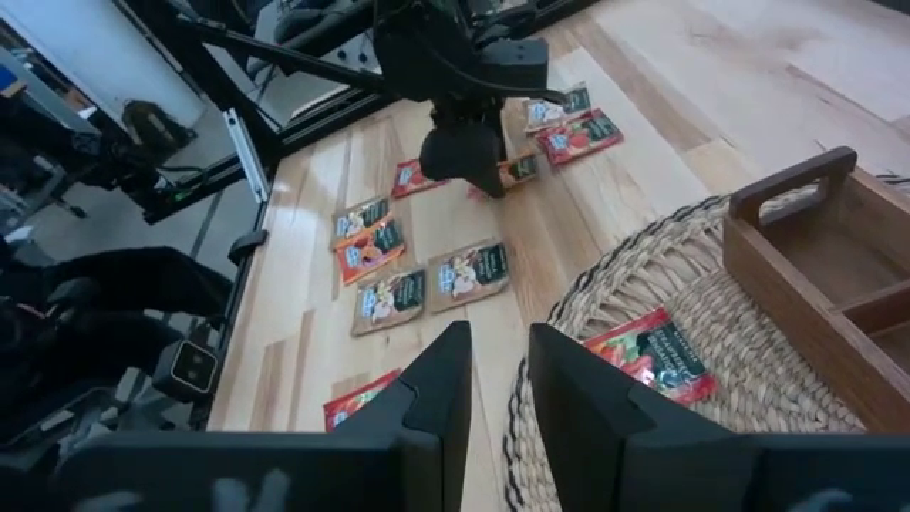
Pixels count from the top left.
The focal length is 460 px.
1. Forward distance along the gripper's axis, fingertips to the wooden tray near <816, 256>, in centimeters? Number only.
17.5
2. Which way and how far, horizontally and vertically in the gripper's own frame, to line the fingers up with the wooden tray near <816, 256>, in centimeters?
21.6 to the right; 4.4 down
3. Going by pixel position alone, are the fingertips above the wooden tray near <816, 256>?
no
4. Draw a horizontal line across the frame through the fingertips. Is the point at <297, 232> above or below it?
above
